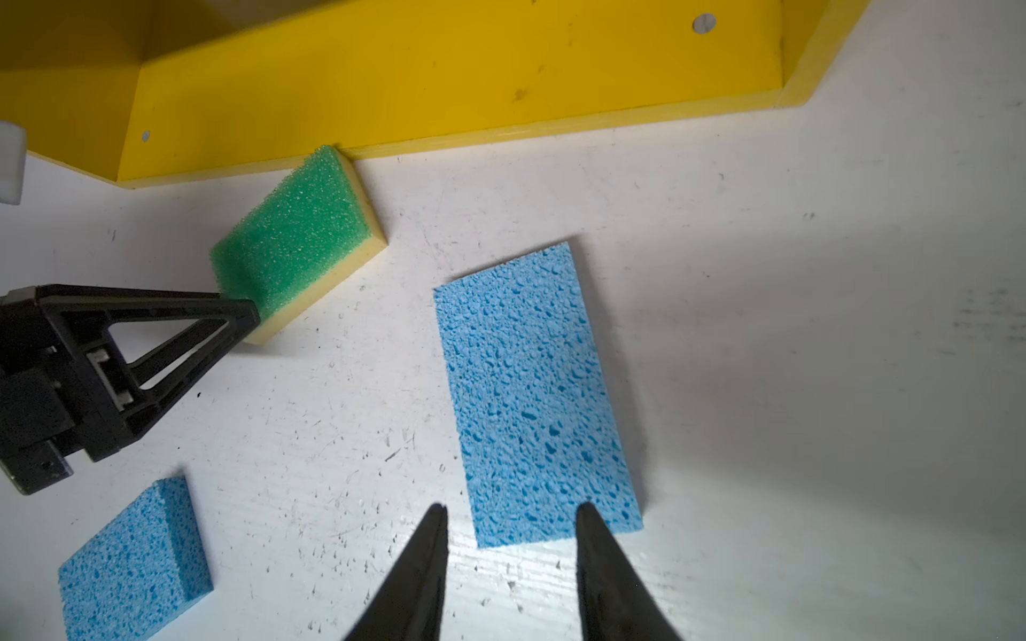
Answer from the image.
Looking at the blue sponge at [539, 439], how wide is it in cm? Roughly is fine. Tell me briefly.
I'd estimate 7 cm.

Between the green sponge at [311, 234] and the blue sponge at [539, 439], which is nearer the lens? Tell me briefly.
The blue sponge is nearer the lens.

How far are the blue sponge at [539, 439] and the green sponge at [311, 234] from each other in cm? Roughly is fine. Tell me briefly.
Straight line: 18 cm.

